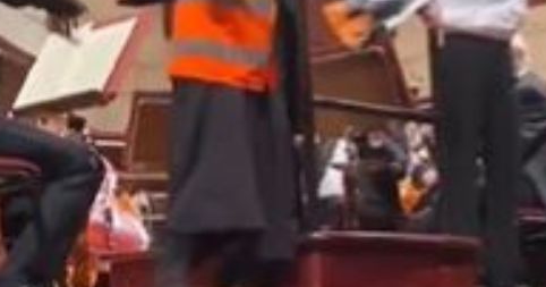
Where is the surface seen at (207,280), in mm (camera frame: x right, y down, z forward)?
(-120, 253, 6940)

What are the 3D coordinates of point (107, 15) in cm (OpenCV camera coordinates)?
(-33, -26, 752)

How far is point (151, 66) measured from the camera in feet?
24.2

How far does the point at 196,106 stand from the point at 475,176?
4.04 ft

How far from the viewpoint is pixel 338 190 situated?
26.7ft

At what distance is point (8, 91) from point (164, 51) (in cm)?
32

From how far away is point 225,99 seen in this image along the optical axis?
7156 mm

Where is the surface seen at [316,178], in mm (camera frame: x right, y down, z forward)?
(88, 71, 7560)

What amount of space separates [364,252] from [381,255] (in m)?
0.03

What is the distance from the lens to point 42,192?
700cm

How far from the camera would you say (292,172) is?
729 cm

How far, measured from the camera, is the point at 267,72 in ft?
24.0

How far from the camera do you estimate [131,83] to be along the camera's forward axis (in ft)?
24.3

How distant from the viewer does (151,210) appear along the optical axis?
304 inches

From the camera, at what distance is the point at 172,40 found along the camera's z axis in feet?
24.0

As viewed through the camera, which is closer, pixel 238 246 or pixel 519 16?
pixel 238 246

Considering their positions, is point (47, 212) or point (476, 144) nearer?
point (47, 212)

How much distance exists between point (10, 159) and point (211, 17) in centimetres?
55

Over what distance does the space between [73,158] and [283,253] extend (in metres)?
0.45

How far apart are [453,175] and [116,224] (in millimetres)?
812
